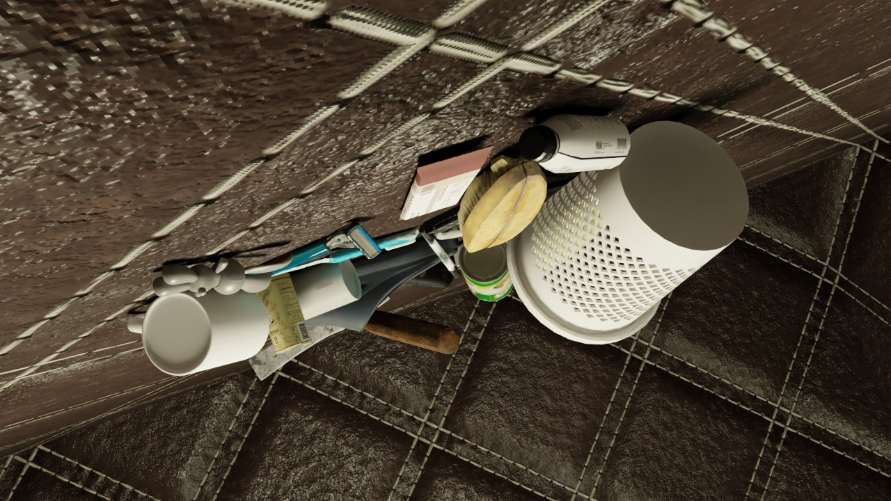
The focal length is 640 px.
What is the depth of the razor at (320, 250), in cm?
58.0
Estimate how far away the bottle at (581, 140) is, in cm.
45.9
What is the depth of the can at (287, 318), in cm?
65.2
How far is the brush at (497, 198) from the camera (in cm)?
57.4
